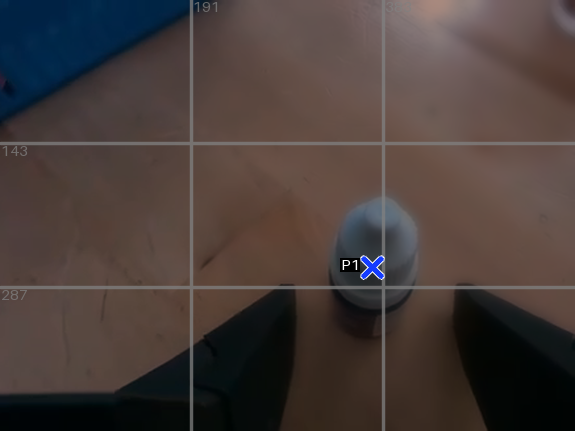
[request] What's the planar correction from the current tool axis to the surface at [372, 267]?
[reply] left 5 mm; up 23 mm
